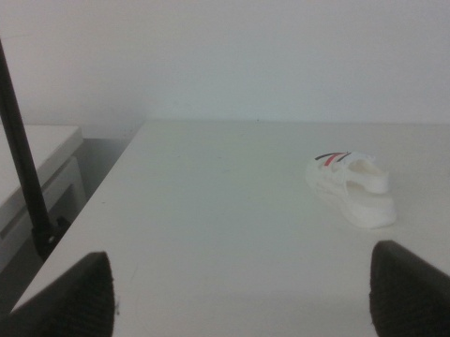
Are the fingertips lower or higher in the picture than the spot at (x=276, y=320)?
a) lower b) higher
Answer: b
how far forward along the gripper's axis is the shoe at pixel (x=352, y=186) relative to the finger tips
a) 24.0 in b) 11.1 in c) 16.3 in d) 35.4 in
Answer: b
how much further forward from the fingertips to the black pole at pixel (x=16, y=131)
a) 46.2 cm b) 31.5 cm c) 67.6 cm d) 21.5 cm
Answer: b
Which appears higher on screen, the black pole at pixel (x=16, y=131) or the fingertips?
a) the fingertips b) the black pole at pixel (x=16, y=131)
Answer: b
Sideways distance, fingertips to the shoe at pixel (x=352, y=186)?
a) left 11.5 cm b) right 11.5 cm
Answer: b
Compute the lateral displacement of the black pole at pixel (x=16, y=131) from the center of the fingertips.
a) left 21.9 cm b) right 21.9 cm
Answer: a
